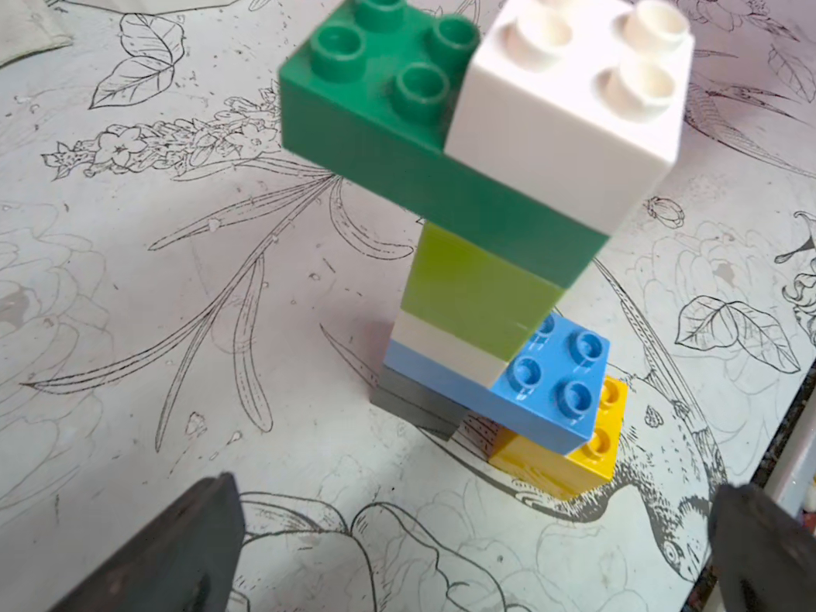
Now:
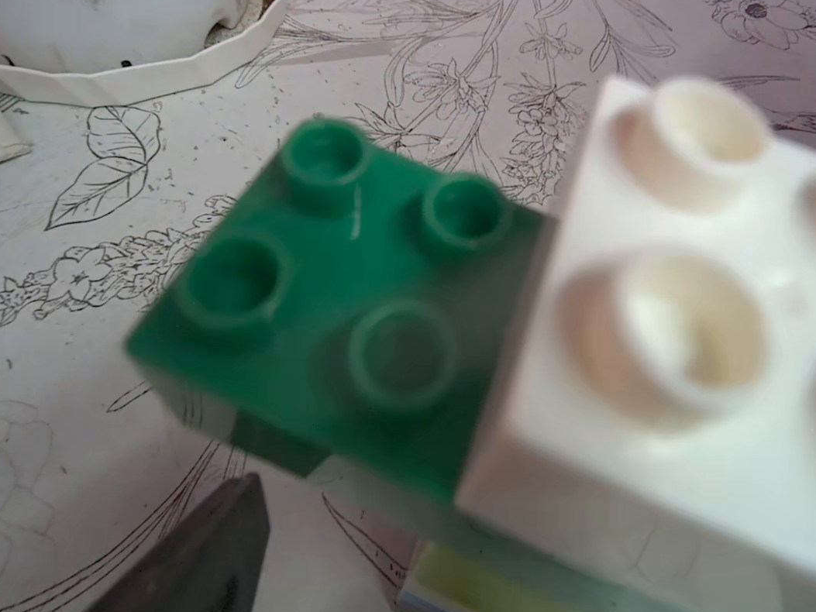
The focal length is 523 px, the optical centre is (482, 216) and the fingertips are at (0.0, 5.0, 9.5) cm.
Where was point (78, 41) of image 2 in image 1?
out of view
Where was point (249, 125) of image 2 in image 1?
[261, 43]
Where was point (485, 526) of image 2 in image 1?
[457, 164]
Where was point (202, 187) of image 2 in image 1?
[222, 89]
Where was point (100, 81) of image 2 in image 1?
out of view
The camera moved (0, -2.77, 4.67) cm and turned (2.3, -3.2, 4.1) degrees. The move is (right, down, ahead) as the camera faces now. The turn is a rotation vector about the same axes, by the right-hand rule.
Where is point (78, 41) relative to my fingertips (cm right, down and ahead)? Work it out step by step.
Match in image 1: out of view, so can't triangulate
Depth ≈ 21.4 cm
Right of the camera ≈ -16.5 cm
Down from the camera ≈ -6.7 cm
Offset = (right, down, depth) − fingertips = (-16.5, -6.7, 21.4) − (0.0, 5.0, 9.5) = (-16.5, -11.7, 11.9) cm
Between the fingers? no
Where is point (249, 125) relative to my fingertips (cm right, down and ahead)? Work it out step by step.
Match in image 1: (261, 43)
Lens distortion: small, but non-square pixels can throw off triangulation
Depth ≈ 24.0 cm
Right of the camera ≈ -10.7 cm
Down from the camera ≈ -3.9 cm
Offset = (right, down, depth) − fingertips = (-10.7, -3.9, 24.0) − (0.0, 5.0, 9.5) = (-10.7, -8.9, 14.5) cm
Between the fingers? no
